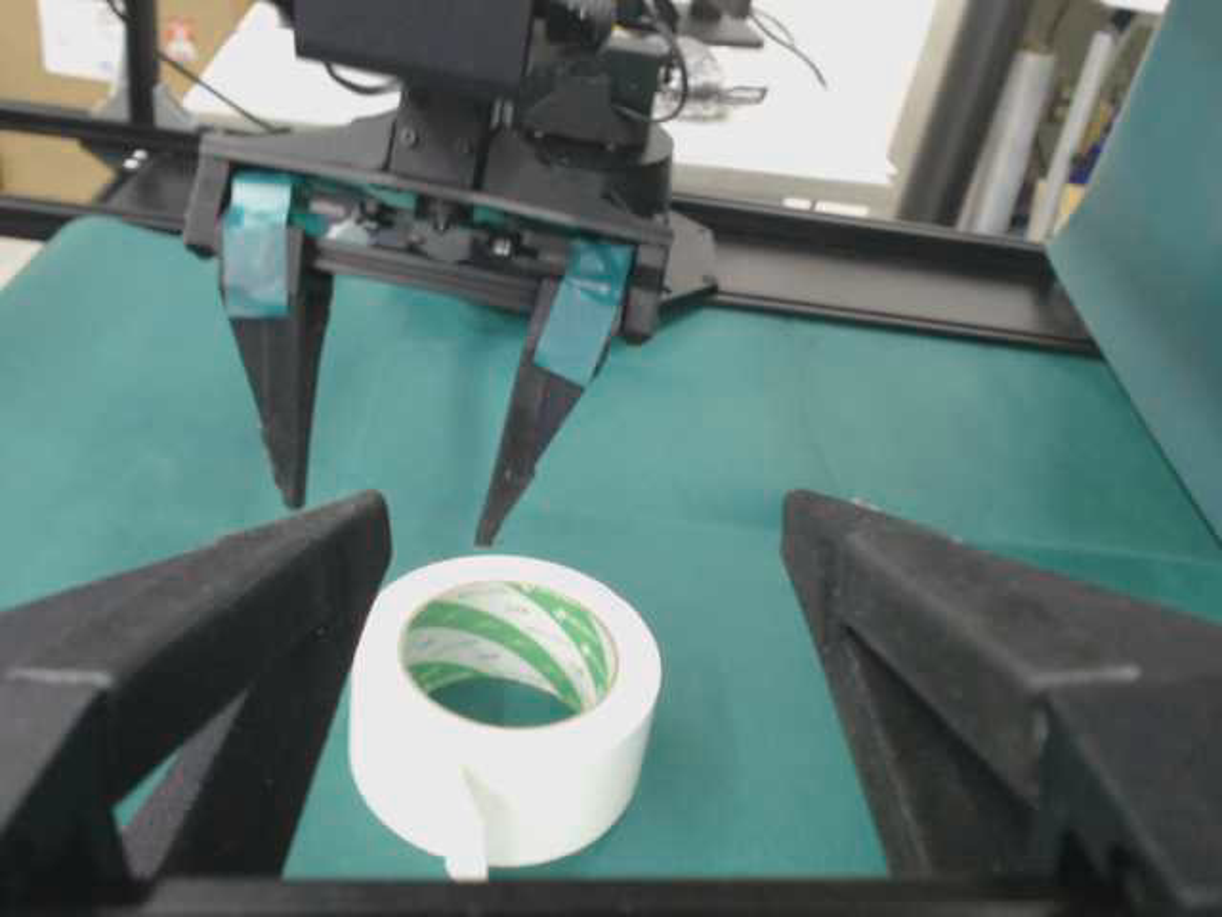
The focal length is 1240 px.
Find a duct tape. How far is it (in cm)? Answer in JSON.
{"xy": [587, 304], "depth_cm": 33.8}
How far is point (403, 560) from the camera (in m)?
0.562
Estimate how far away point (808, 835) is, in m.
0.447
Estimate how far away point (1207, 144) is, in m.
0.744
